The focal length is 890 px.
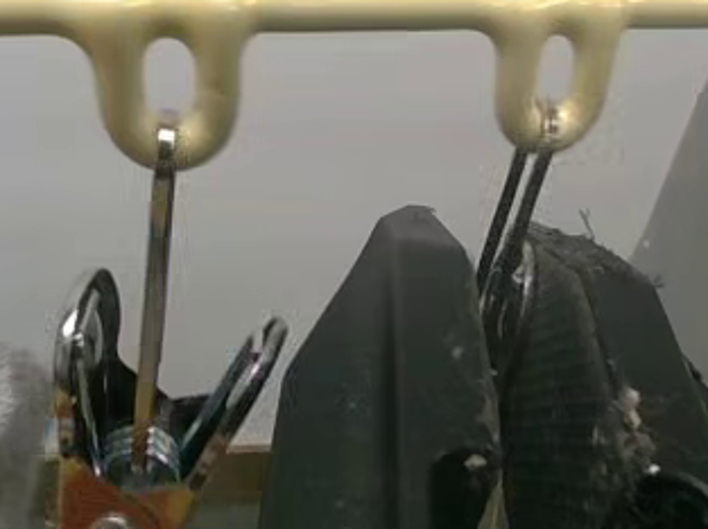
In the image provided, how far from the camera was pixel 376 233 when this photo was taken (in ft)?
0.295

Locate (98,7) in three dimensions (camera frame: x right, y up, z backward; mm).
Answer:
(-26, 26, -88)

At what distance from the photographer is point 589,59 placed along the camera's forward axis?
10.0 cm

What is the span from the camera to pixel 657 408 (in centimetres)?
6.8

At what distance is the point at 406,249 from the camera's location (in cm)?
8.4

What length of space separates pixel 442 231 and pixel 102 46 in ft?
0.129

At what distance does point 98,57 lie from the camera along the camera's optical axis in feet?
0.303

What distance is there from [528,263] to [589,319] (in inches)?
0.56

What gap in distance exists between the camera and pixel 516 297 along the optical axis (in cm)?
8.8

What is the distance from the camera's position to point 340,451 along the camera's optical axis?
0.215ft

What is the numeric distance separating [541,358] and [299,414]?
0.076ft

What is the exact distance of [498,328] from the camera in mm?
88

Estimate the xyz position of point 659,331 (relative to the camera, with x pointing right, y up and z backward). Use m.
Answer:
(0.026, -0.006, -0.076)

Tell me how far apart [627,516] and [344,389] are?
0.075ft

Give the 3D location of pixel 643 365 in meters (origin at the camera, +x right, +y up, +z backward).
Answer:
(0.024, -0.008, -0.072)

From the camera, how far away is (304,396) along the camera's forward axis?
0.074 metres
